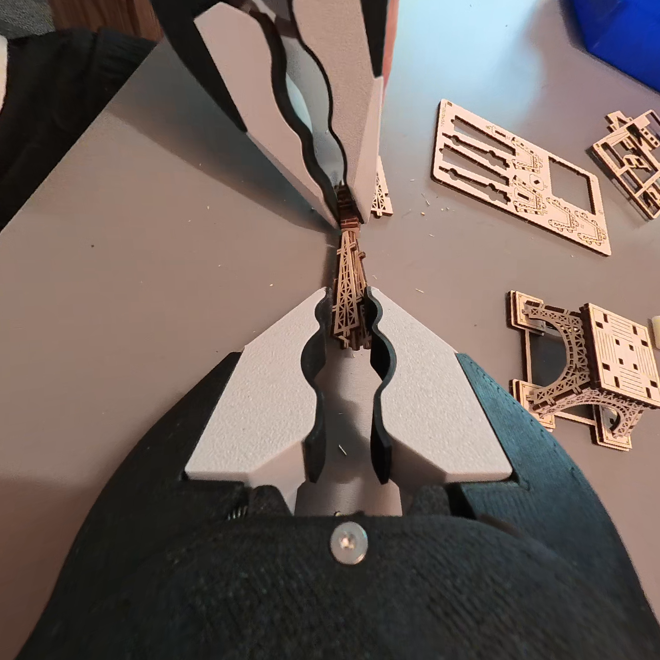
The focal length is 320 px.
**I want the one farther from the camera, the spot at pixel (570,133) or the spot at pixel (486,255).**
the spot at pixel (570,133)

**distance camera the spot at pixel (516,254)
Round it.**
9 inches

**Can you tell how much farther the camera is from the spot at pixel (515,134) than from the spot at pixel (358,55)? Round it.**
6 inches

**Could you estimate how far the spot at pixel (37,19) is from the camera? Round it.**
40 inches

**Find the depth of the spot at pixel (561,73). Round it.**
13 inches

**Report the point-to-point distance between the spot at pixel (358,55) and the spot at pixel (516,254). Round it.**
6 inches

